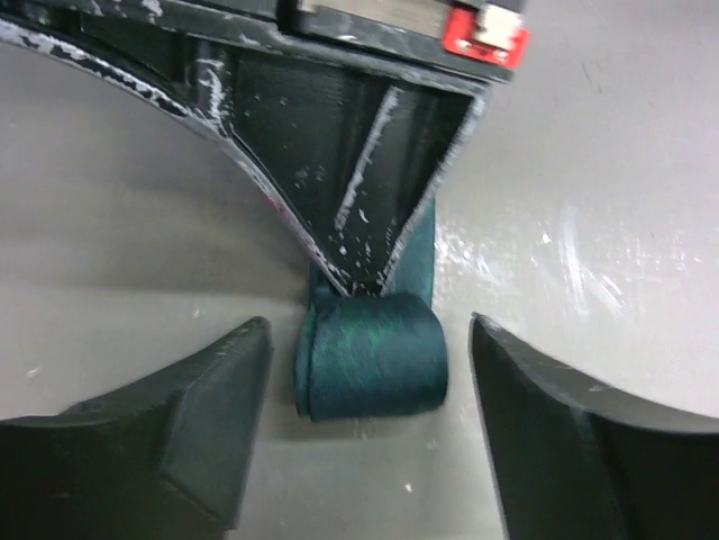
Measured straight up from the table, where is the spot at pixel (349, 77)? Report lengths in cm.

6.9

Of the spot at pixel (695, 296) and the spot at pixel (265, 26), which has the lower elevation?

spot at pixel (695, 296)

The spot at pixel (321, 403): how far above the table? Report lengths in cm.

2.4

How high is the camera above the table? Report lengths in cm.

16.0

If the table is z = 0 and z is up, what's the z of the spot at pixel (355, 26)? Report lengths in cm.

8.8

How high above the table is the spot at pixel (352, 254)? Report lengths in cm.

3.0

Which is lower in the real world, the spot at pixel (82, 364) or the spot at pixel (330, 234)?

spot at pixel (82, 364)

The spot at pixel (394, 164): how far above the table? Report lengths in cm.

4.9

